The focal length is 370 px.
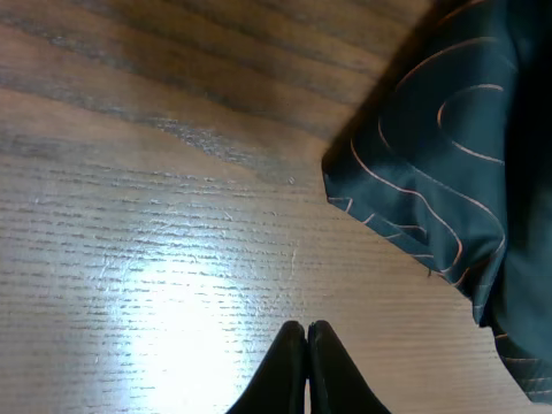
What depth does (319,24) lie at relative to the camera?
129 millimetres

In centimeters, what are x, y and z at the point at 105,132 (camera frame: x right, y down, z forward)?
(-5.5, -2.4, 12.6)

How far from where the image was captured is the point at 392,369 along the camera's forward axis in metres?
0.20

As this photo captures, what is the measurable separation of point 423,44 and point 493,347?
0.18 m

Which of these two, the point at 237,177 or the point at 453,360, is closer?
the point at 237,177

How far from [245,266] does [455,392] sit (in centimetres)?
16.5

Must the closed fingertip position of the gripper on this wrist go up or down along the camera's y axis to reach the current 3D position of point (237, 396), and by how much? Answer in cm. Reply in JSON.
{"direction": "down", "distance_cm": 5.6}

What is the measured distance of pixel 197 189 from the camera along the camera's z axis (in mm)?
139

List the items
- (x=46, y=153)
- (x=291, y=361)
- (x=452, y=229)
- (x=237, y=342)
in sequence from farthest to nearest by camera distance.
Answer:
(x=237, y=342)
(x=452, y=229)
(x=46, y=153)
(x=291, y=361)

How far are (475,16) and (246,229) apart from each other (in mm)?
115

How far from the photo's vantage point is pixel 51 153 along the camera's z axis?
12.5 centimetres

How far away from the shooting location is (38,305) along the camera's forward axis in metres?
0.14

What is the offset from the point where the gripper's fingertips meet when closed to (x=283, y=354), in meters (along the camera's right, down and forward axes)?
(-0.006, -0.005, -0.022)

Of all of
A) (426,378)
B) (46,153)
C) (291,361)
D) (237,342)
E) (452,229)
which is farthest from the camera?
(426,378)

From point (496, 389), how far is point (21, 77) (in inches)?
11.40

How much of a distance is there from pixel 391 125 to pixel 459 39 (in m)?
0.04

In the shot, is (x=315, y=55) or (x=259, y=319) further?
(x=259, y=319)

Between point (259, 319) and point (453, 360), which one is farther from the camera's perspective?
point (453, 360)

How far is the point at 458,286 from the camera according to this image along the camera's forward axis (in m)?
0.17

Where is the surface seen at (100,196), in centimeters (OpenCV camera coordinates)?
(-6.0, -0.4, 13.3)

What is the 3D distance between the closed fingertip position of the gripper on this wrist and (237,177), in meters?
0.07

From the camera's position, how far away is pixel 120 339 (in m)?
0.15

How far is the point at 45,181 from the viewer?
0.13 metres

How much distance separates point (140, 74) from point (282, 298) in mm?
103

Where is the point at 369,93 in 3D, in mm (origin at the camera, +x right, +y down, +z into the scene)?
(36, -44, 141)

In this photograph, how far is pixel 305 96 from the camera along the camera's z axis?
136mm

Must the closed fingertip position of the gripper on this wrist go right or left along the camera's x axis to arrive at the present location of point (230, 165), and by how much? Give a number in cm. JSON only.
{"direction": "left", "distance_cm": 2.3}
